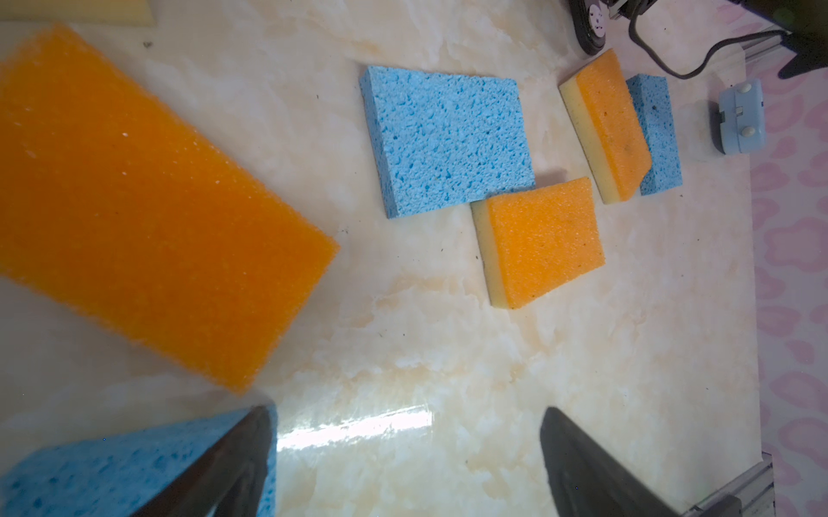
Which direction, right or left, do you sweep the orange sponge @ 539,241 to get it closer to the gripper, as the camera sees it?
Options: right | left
left
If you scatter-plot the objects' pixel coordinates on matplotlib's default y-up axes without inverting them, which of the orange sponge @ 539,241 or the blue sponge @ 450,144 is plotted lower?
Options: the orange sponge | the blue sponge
the blue sponge
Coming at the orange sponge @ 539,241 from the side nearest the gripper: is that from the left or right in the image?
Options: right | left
left
